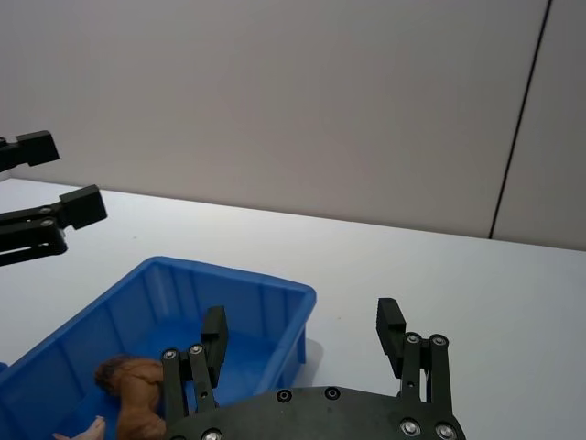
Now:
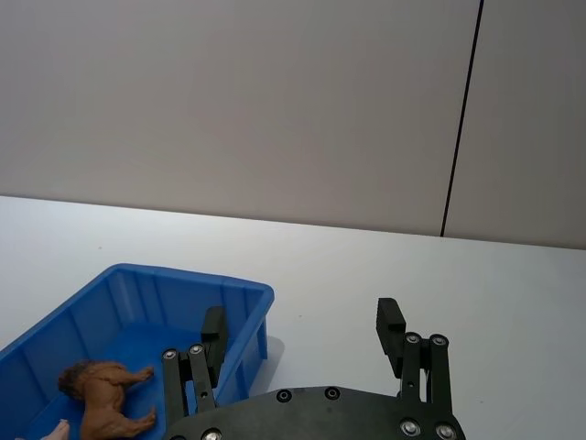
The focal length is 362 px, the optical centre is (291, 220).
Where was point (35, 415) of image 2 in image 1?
[72, 408]
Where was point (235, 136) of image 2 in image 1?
[273, 127]
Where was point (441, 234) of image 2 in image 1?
[490, 236]
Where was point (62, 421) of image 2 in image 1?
[98, 417]
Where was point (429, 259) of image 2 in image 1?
[478, 263]
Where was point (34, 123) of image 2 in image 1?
[74, 112]
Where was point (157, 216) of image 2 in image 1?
[190, 208]
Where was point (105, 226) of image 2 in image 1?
[140, 217]
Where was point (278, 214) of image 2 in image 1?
[314, 210]
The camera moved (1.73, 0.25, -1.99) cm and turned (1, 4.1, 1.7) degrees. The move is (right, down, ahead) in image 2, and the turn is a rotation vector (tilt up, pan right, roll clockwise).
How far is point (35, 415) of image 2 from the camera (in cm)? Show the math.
Same point in image 1: (72, 408)
Lens distortion: small
Corrected for the turn = (72, 408) rotated by (-1, -4.1, -1.7) degrees = (39, 433)
Parallax in y = 433 - 415 = 18 px
Pixels from centre = 433 - 220 = 213 px
Depth = (focal length * move down - pixels from centre * move ahead) / parallax = (362 * 0.25 - 213 * (-1.99)) / 18 = (90.5 - (-423.87)) / 18 = 514.37 / 18 = 28.6 cm
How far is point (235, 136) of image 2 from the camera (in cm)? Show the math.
Same point in image 1: (273, 127)
Lens distortion: small
Corrected for the turn = (273, 127) rotated by (-1, -4.1, -1.7) degrees = (244, 134)
Parallax in x = 244 - 235 = 9 px, too small to triangulate
Estimated depth ≈ 56.9 cm
